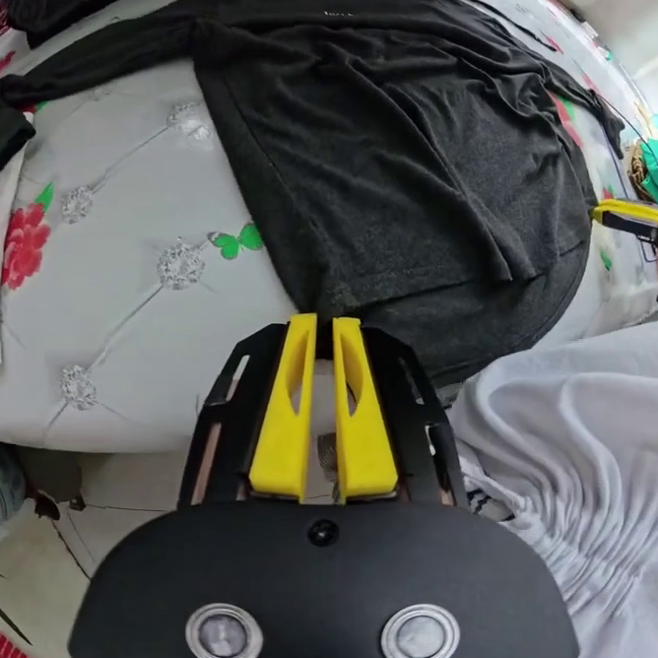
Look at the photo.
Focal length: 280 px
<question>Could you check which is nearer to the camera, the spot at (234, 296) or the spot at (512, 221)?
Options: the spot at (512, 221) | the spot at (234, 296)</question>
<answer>the spot at (234, 296)</answer>
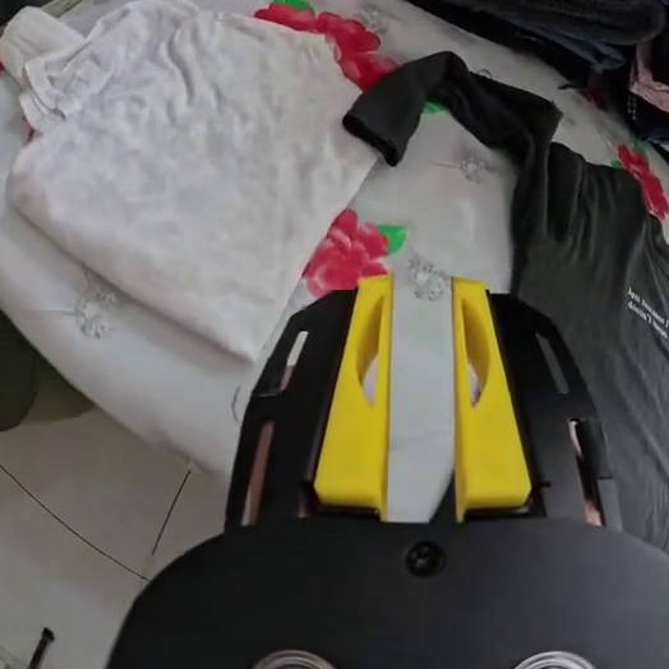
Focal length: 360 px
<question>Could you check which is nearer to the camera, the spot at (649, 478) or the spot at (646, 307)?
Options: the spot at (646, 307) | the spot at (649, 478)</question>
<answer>the spot at (649, 478)</answer>
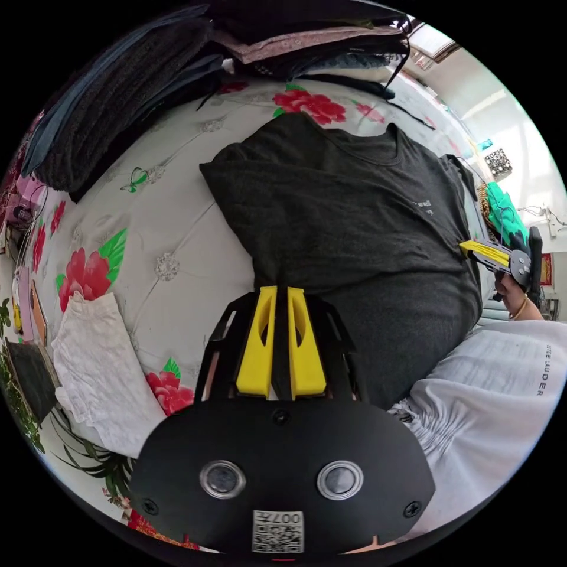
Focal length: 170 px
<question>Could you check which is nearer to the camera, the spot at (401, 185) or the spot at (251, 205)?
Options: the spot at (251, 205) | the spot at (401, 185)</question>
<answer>the spot at (251, 205)</answer>
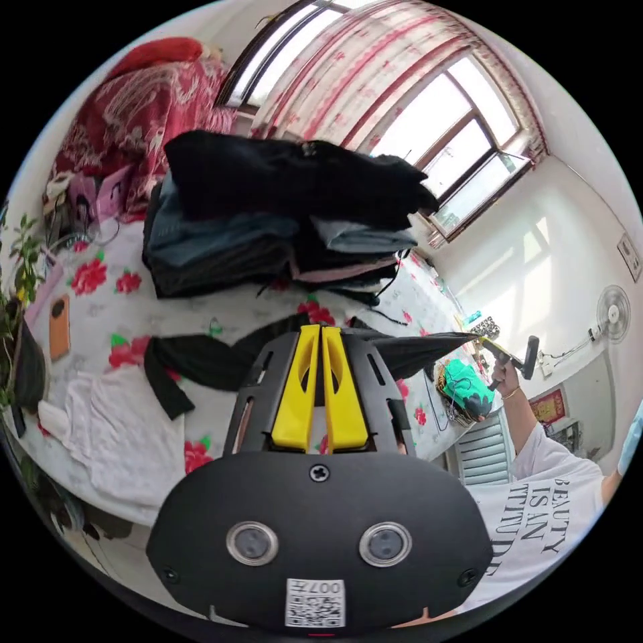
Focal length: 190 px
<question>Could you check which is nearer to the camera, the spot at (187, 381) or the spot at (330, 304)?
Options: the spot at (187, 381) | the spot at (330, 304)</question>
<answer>the spot at (187, 381)</answer>
